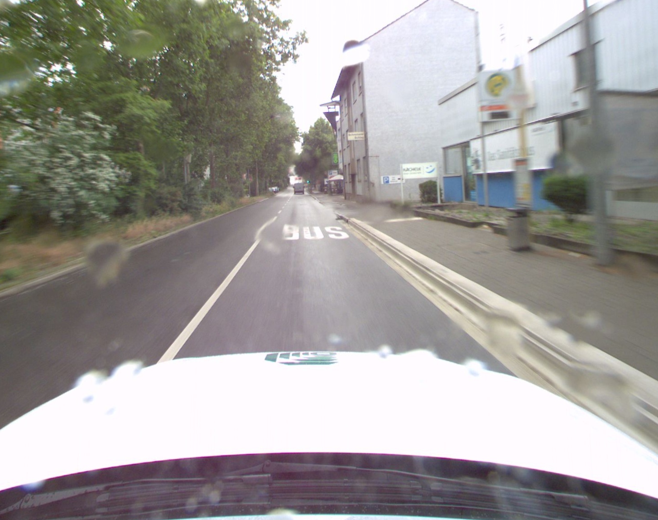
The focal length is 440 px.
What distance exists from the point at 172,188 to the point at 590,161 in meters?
15.7

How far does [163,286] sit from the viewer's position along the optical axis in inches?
277

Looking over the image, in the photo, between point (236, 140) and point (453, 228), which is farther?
point (236, 140)

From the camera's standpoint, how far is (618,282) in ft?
18.6

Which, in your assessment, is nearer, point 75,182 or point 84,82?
point 75,182

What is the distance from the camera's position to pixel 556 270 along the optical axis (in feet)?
21.4

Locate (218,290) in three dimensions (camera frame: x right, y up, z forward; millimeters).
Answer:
(-1665, -418, 6584)

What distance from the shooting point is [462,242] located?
9.46 metres

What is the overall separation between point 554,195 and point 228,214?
786 inches

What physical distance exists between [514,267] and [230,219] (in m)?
16.4

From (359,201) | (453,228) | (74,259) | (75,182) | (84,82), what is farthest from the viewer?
(359,201)

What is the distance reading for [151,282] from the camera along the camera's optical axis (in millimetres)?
7300

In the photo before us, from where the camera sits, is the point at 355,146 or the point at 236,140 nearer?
the point at 355,146

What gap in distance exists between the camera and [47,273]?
7806 millimetres

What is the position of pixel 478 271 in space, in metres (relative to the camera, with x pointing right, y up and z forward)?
(2.17, -0.12, 6.77)

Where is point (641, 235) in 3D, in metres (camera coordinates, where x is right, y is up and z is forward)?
(4.63, 0.42, 6.98)

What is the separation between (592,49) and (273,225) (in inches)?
499

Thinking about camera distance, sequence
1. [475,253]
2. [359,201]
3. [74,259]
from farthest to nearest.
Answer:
1. [359,201]
2. [74,259]
3. [475,253]

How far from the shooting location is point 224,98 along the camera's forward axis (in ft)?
84.9

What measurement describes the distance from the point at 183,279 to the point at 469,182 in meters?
17.5

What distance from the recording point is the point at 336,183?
67.1 meters

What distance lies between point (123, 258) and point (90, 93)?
8.56 m

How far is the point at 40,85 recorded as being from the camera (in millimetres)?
11865
